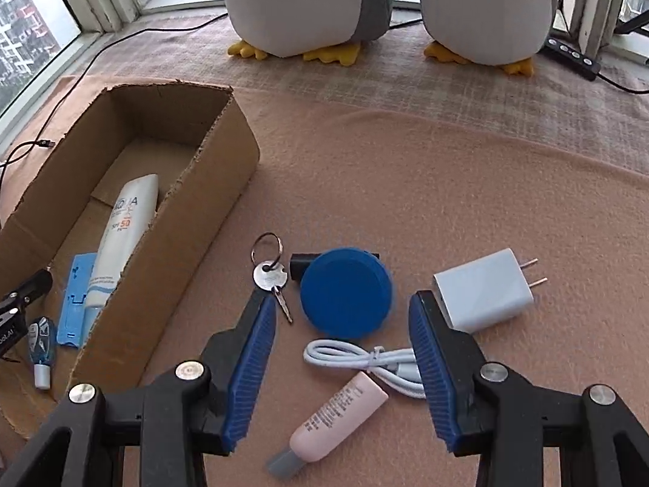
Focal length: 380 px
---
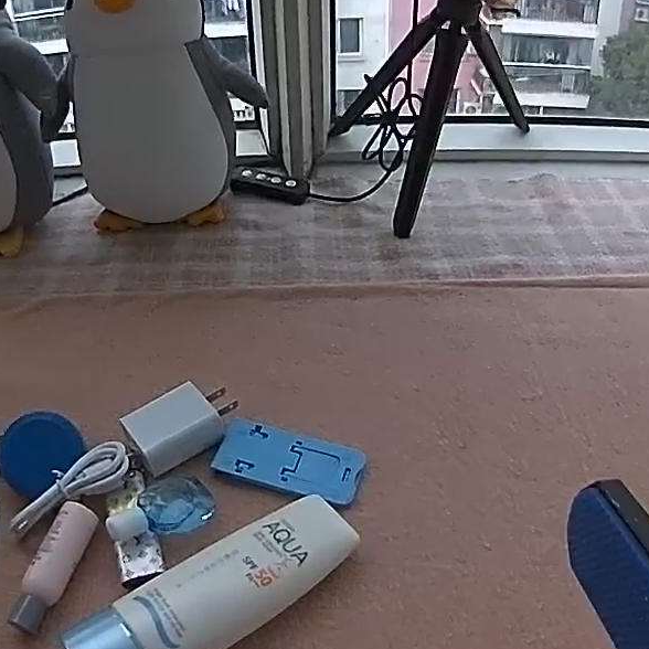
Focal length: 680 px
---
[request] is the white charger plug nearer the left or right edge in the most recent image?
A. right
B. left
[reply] B
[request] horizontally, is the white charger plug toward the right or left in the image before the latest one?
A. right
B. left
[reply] A
